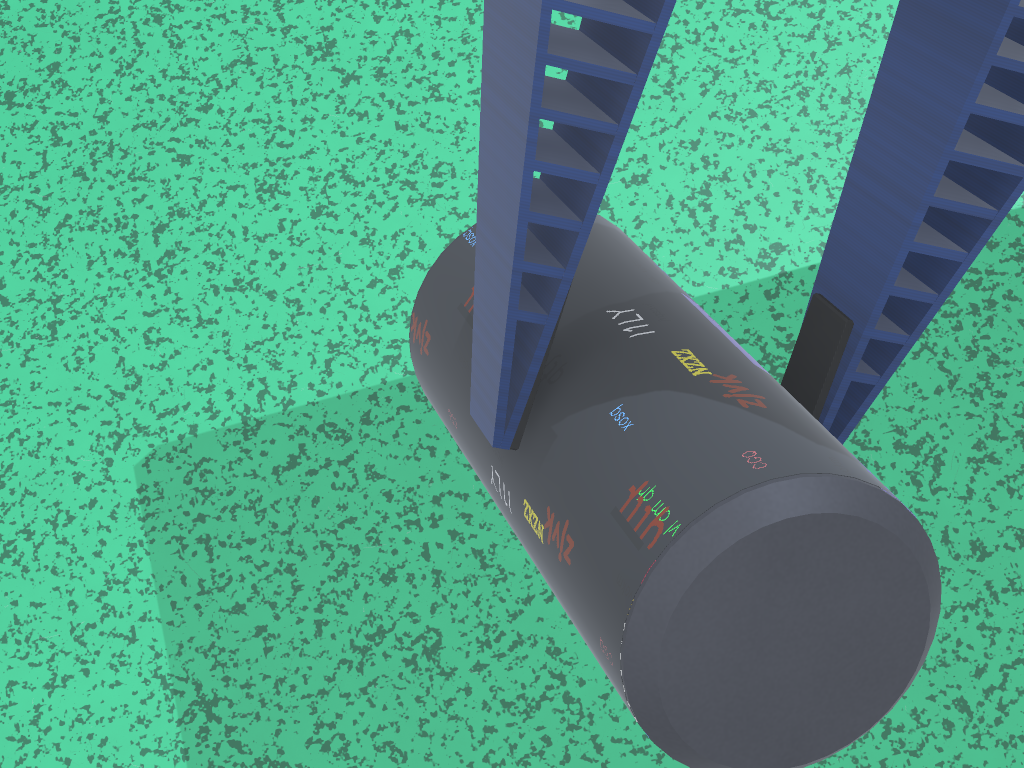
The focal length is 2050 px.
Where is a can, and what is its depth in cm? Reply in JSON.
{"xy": [693, 518], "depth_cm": 30.2}
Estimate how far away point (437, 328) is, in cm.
39.9
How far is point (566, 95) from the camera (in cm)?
33.7
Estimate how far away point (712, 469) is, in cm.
30.9
